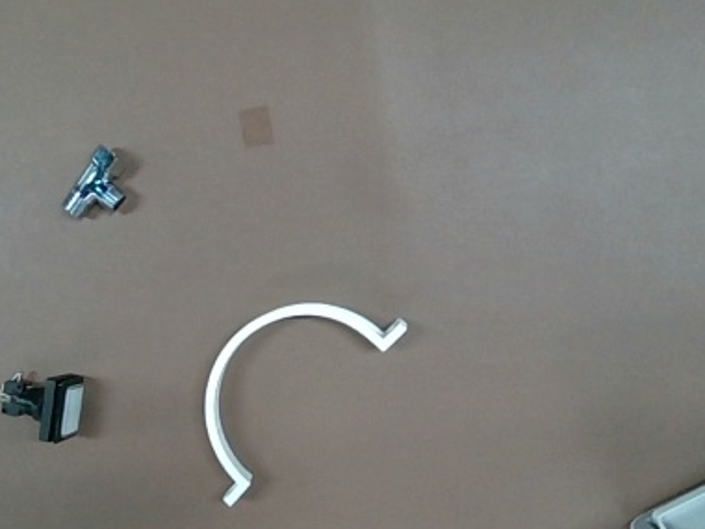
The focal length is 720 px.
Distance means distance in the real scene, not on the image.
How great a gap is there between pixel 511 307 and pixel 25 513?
428 millimetres

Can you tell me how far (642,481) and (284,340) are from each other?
0.306m

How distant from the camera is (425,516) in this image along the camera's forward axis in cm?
57.0

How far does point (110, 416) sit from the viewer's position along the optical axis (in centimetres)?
56.1

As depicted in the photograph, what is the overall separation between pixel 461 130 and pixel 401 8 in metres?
0.104

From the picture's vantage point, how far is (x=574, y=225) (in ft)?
1.884

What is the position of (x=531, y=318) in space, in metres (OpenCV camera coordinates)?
(0.139, 0.043, 0.573)

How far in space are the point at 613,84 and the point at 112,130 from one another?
389 millimetres

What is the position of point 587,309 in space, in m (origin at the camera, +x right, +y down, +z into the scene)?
(0.182, 0.036, 0.575)

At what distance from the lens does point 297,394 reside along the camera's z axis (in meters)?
0.567

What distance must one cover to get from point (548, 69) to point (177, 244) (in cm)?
31.7

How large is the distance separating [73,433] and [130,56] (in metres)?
0.302

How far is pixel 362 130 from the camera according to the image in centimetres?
56.8

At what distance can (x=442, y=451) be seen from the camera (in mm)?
571

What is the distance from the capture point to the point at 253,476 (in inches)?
22.22

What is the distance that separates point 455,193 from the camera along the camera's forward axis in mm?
571

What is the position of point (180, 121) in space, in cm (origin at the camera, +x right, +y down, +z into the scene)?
(-13.5, -11.1, 56.3)

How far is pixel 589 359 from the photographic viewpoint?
0.575 meters
